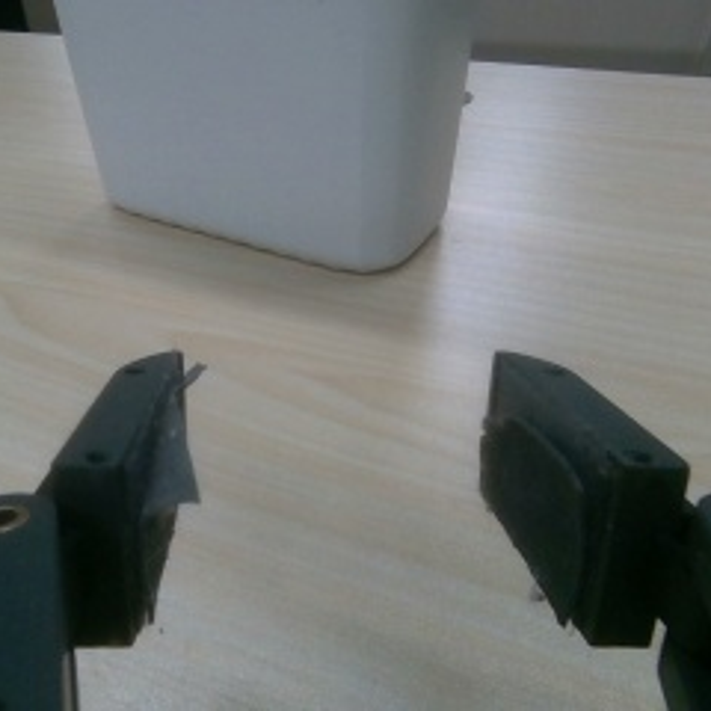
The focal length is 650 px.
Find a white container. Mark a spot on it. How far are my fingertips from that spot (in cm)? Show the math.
Where the fingertips would meet: at (328, 392), depth ≈ 11.2 cm
White container: at (274, 119), depth ≈ 21.0 cm
Forward = object depth − fingertip depth = 21.0 − 11.2 = 9.8 cm
Right of the fingertips ≈ -1.0 cm
Down from the fingertips ≈ -8.3 cm
Total distance = √(forward² + right² + down²) = √(9.8² + (-1.0)² + (-8.3)²) = 12.9 cm
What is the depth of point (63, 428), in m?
0.18
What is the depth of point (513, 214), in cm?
26.6
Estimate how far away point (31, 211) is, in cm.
29.1
